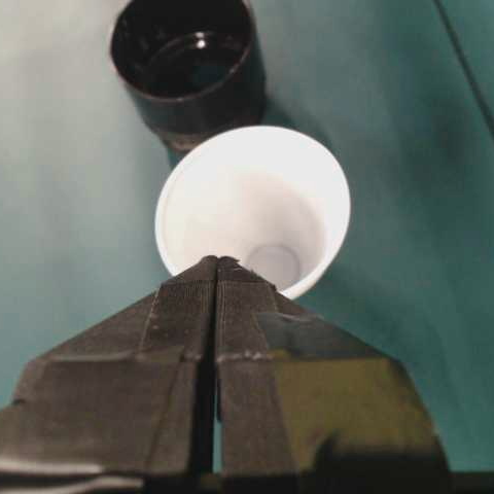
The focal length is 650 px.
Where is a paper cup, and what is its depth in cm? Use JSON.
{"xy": [254, 211], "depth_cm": 31.1}
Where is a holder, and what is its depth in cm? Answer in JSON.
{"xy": [187, 68], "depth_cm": 36.4}
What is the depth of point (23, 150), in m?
0.38
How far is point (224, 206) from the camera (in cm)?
30.1
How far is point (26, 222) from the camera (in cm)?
35.9
